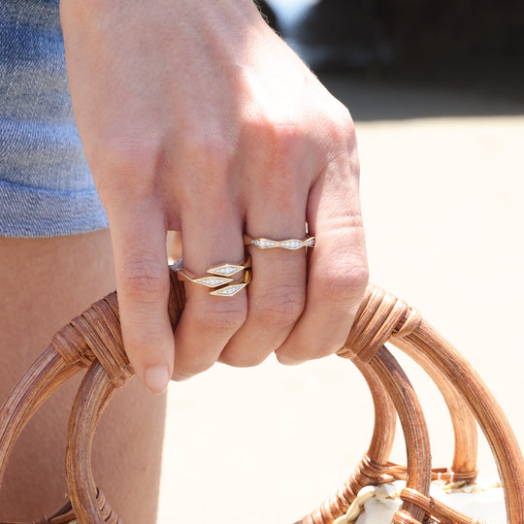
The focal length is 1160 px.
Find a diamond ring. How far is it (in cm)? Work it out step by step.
Location: (220, 278)
Edges: (178, 277), (250, 277)
Size in pixels = 250 - 178 = 72 px
Real size ≈ 2.1 cm
Depth = focal length * real size / size in pixels = 1160 * 2.1 / 72 = 33.8 cm
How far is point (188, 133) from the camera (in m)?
0.33
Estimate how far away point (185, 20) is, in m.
0.34
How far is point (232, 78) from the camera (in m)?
0.34
